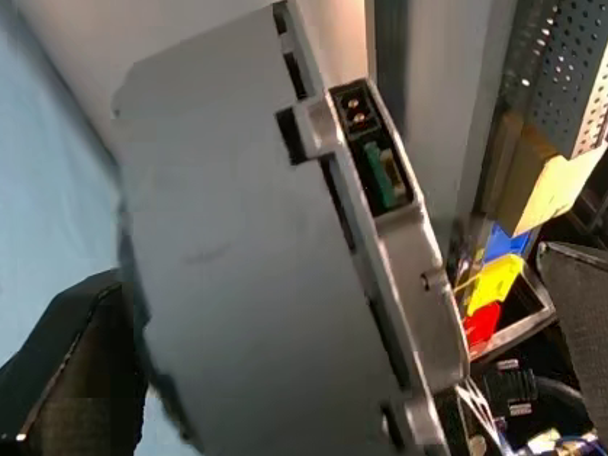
**Question:** For my depth test, please say which of the spot at pixel <395, 150> and the spot at pixel <15, 395> is the farther object.
**Answer:** the spot at pixel <395, 150>

**Question:** Tell me the distance between the spot at pixel <216, 272> and the spot at pixel <15, 395>.
**Answer:** 2.6 centimetres

**Question:** How far does the camera sit from the spot at pixel <66, 299>?
**Answer:** 7.8 centimetres

**Question:** Judging from the image, how far is the spot at pixel <306, 156> from the spot at pixel <145, 263>?
**Answer:** 2.5 centimetres

**Question:** The spot at pixel <216, 272> — depth?
**Answer:** 7.1 centimetres

